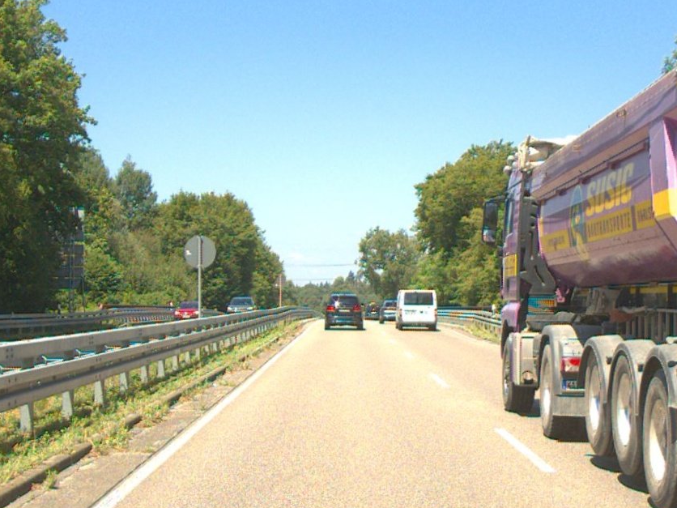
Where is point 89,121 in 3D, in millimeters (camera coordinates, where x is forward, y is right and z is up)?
(67938, -12846, 6472)

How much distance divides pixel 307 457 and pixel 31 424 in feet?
9.71

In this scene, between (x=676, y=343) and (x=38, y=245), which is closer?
(x=676, y=343)

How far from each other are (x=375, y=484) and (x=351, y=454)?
2.15m

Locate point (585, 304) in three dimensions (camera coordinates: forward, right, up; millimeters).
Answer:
(18235, 3451, -671)

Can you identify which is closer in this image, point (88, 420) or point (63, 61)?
point (88, 420)

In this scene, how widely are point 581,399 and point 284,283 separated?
58785 mm

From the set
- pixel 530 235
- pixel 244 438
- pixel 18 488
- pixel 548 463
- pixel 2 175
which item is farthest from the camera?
pixel 2 175

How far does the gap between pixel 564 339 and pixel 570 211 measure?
1.41 meters

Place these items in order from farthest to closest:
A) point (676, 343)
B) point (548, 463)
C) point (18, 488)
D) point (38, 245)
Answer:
1. point (38, 245)
2. point (548, 463)
3. point (676, 343)
4. point (18, 488)

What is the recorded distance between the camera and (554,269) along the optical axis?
16856mm

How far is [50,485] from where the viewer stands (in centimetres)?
1049

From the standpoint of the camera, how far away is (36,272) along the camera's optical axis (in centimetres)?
6135

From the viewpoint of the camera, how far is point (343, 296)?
63954mm

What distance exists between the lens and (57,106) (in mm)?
57154

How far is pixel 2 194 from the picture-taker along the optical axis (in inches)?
2204

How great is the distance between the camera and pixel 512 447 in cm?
1374

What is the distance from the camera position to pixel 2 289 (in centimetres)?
5879

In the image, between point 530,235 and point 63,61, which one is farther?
point 63,61

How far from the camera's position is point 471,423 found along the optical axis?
16.5 meters

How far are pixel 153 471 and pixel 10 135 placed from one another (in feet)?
160

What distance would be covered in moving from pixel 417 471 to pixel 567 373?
9.79ft

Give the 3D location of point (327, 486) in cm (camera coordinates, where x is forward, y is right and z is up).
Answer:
(1068, -9, -182)
